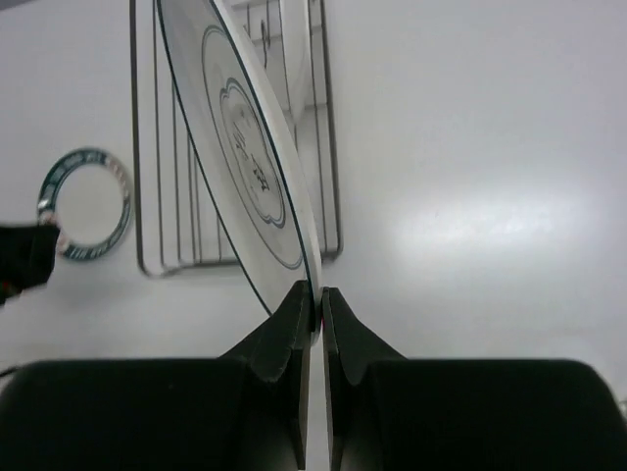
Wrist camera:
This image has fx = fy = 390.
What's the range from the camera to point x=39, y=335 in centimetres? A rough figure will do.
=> That's 63 cm.
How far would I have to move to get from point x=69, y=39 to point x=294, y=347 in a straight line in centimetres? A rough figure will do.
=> That's roughly 80 cm.
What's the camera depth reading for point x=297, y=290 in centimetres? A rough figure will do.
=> Its depth is about 14 cm.
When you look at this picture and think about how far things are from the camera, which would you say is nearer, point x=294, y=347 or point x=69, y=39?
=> Point x=294, y=347.
